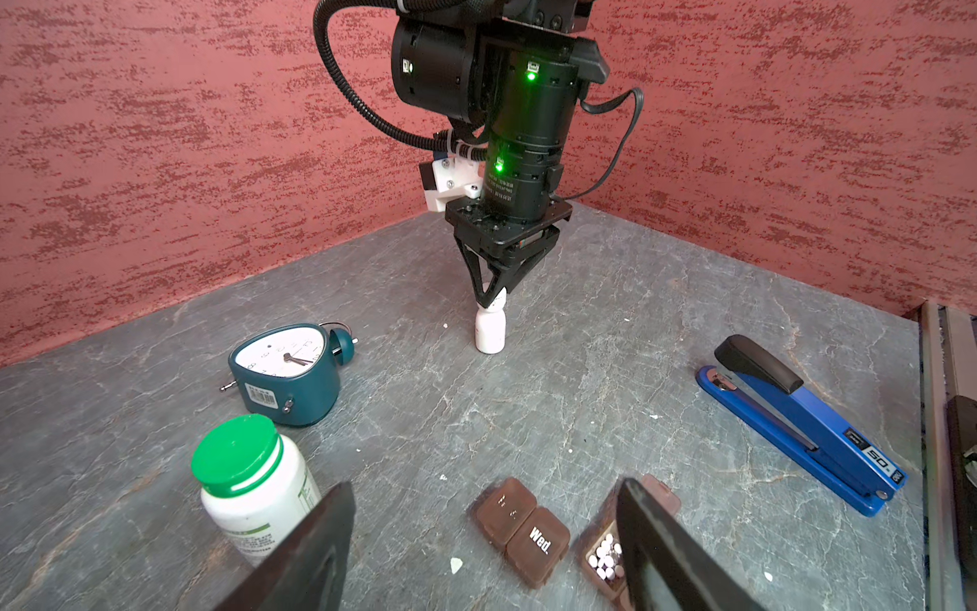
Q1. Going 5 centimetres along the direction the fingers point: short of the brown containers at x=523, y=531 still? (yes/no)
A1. yes

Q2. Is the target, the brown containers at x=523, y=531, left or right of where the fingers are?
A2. right

